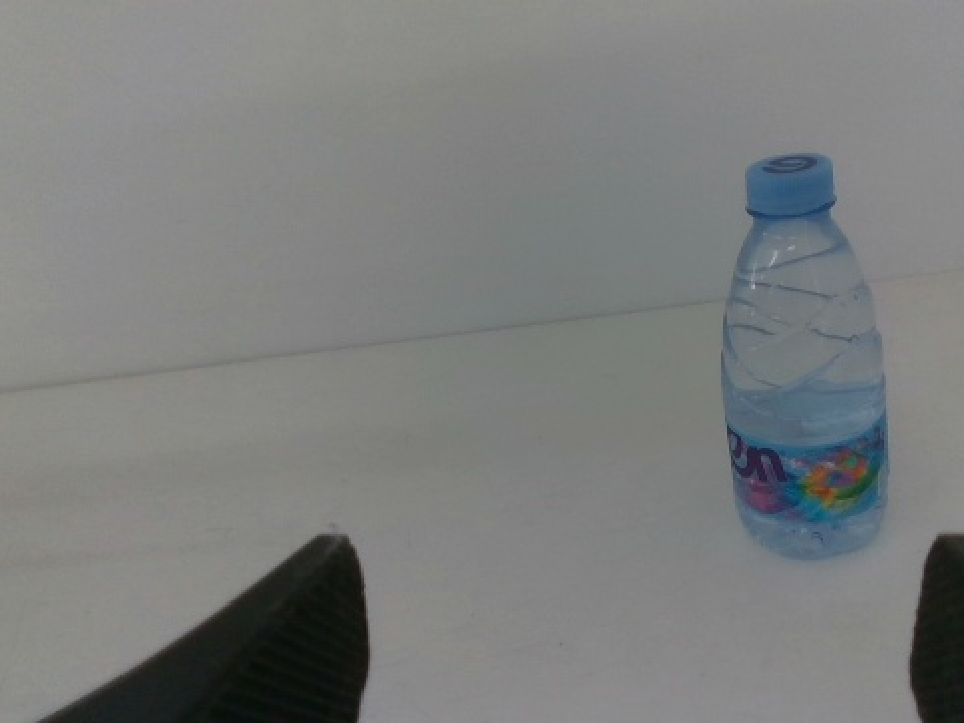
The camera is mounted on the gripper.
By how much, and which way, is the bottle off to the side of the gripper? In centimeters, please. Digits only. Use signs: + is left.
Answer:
-7.0
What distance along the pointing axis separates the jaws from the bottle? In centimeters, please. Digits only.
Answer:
21.0
